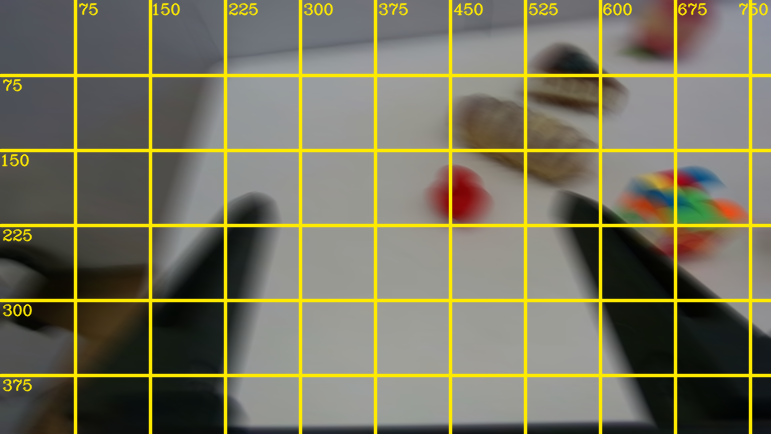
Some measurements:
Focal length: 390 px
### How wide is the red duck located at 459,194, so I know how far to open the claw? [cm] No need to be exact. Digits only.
4

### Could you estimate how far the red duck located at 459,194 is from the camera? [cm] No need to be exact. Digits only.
38

